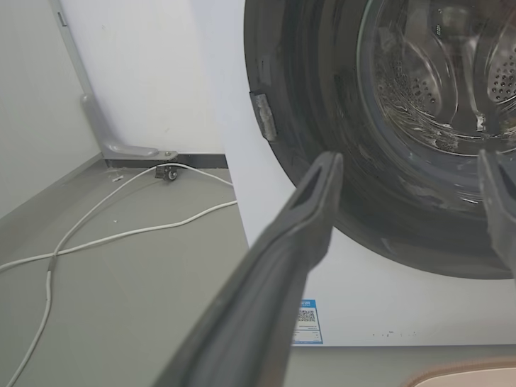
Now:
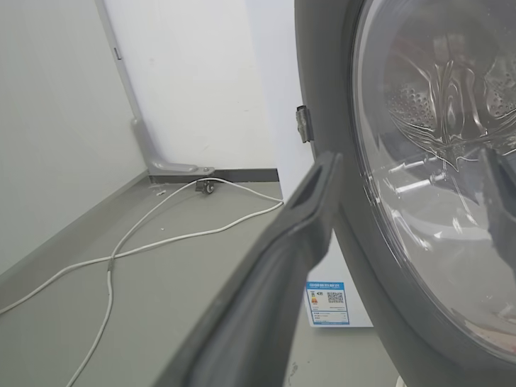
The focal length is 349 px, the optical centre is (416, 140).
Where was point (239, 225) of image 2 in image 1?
[203, 218]
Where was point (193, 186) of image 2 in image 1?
[152, 172]
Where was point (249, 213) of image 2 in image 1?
[215, 204]
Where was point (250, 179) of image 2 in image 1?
[218, 165]
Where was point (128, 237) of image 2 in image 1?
[76, 230]
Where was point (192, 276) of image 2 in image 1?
[145, 279]
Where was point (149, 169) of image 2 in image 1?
[103, 152]
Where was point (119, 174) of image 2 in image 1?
[67, 158]
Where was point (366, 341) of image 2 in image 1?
[345, 358]
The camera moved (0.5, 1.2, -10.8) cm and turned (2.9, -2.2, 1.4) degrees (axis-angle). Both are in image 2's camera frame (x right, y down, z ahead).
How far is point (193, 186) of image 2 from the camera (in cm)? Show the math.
Match in image 1: (152, 172)
Lens distortion: small
Corrected for the turn = (152, 172) rotated by (-2.9, 2.2, -1.4) degrees = (172, 195)
Parallax in x = 172 - 193 = -21 px
Pixels from centre = 172 - 416 = -244 px
Depth = (focal length * move right - pixels from centre * move ahead) / parallax = (349 * 0.5 - (-244) * (-10.8)) / (-21) = (174.5 - 2635.2) / (-21) = -2460.7 / (-21) = 117.2 cm
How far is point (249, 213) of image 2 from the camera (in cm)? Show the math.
Match in image 1: (215, 204)
Lens distortion: small
Corrected for the turn = (215, 204) rotated by (-2.9, 2.2, -1.4) degrees = (232, 226)
Parallax in x = 232 - 249 = -17 px
Pixels from centre = 232 - 416 = -184 px
Depth = (focal length * move right - pixels from centre * move ahead) / parallax = (349 * 0.5 - (-184) * (-10.8)) / (-17) = (174.5 - 1987.2) / (-17) = -1812.7 / (-17) = 106.6 cm
